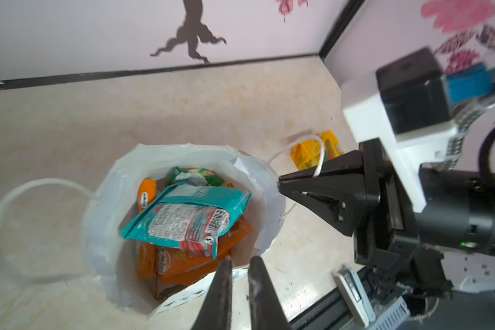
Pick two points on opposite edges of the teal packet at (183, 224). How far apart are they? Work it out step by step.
Real size ~ 9.8 cm
Edge pixels: (178, 248), (192, 185)
Size in the image = sqrt((192 - 178)**2 + (248 - 185)**2) = 65 px
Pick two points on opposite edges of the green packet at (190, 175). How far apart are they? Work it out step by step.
Real size ~ 9.0 cm
Edge pixels: (170, 175), (220, 177)
Size in the image = sqrt((220 - 170)**2 + (177 - 175)**2) = 50 px
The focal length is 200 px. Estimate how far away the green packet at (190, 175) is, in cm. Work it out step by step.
Depth = focal length * real size / size in the image = 200 * 9.0 / 50 = 36.0 cm
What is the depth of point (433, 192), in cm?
14.6
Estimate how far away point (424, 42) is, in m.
0.608
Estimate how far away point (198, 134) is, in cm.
56.4
